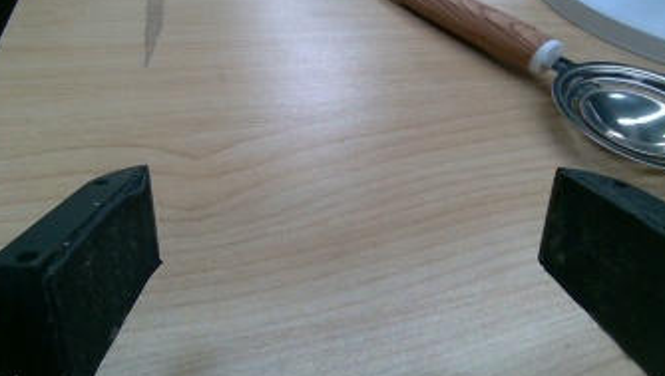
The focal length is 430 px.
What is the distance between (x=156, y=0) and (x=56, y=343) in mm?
234

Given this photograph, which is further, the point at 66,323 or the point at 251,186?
the point at 251,186

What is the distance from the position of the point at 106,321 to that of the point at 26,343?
0.01 m

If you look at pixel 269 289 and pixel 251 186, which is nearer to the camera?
pixel 269 289

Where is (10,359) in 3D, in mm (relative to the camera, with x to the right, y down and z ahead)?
(-48, 26, 62)

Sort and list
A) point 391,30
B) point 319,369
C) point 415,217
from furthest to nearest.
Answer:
point 391,30, point 415,217, point 319,369

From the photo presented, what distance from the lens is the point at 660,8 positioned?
0.887ft

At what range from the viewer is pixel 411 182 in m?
0.17

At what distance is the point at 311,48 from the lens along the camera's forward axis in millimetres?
224

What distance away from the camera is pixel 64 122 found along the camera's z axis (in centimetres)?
17.1

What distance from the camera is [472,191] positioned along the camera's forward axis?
167 millimetres

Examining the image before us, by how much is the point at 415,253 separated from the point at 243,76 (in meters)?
0.12

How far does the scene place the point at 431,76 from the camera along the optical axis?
0.711 feet

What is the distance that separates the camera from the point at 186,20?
0.23 m

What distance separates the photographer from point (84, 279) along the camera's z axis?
0.222 ft

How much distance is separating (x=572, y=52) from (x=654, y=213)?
0.21 metres

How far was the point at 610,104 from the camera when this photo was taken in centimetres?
19.2

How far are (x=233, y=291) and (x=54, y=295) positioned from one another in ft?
0.24

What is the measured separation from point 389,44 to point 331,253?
13.7 centimetres

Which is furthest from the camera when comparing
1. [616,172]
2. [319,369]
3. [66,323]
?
[616,172]

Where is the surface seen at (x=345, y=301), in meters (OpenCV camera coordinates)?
(0.004, 0.034, 0.132)

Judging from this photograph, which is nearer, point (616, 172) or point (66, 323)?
point (66, 323)

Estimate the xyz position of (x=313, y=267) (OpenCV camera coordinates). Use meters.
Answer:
(-0.006, 0.025, 0.139)
